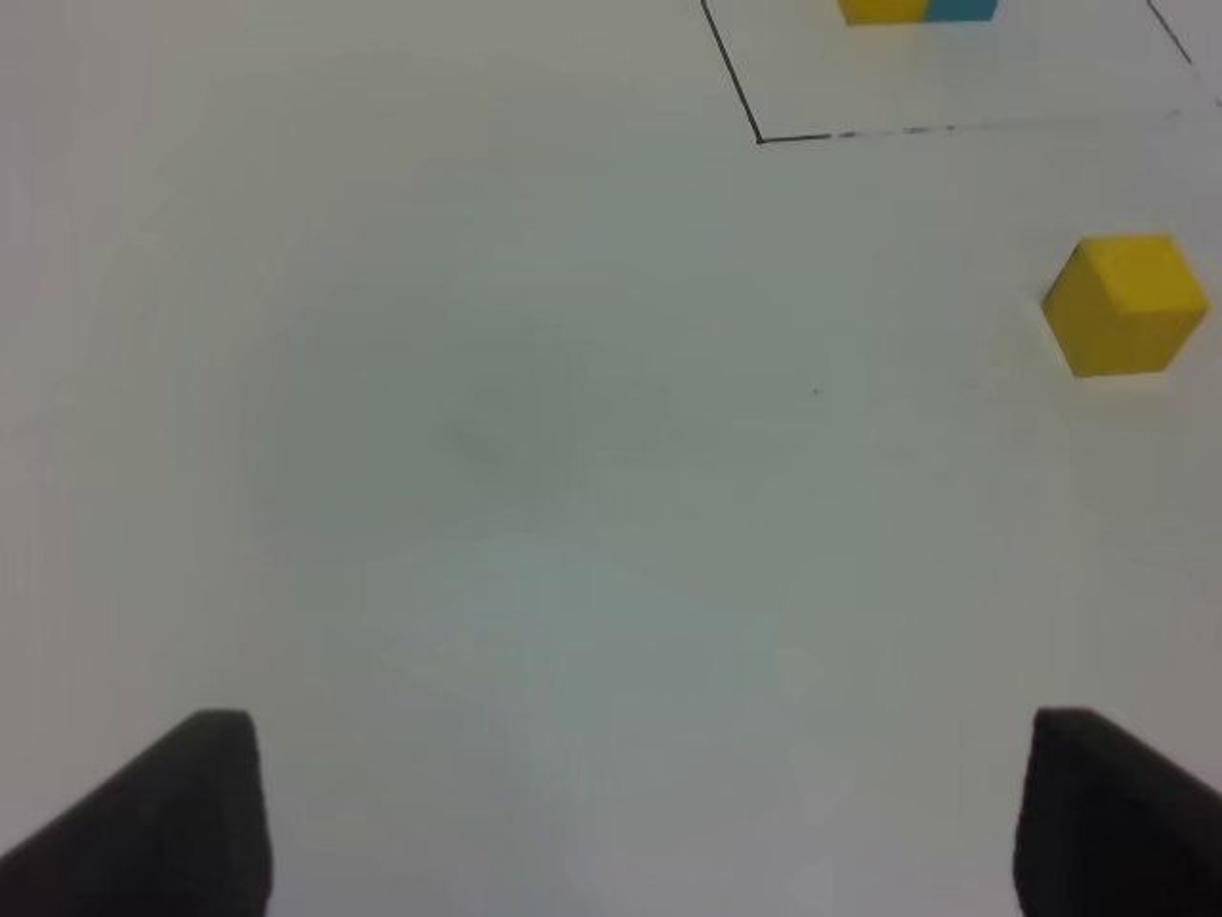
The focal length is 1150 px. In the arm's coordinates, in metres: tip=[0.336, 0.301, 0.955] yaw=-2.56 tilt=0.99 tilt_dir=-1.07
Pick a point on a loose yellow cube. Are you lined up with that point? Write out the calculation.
Loose yellow cube: pixel (1125, 302)
Spot straight below the gripper: below the picture
Gap right in the picture ~ 0.211 m
Gap up in the picture ~ 0.246 m
Picture right, in the arm's axes = (cos(yaw), sin(yaw)) = (cos(-2.56), sin(-2.56)) = (-0.836, -0.549)
Picture up, in the arm's axes = (-sin(yaw), cos(yaw)) = (0.549, -0.836)
Move = gap right * picture right + gap up * picture up = 0.211 * (-0.836, -0.549) + 0.246 * (0.549, -0.836) = (-0.041, -0.321) m
Goal = tip + move = (0.336, 0.301) + (-0.041, -0.321) = (0.295, -0.020) m
Distance to move = sqrt((-0.041)**2 + (-0.321)**2) = 0.324 m
Lined up (within 0.02 m)? 0.324 >= 0.02, so no
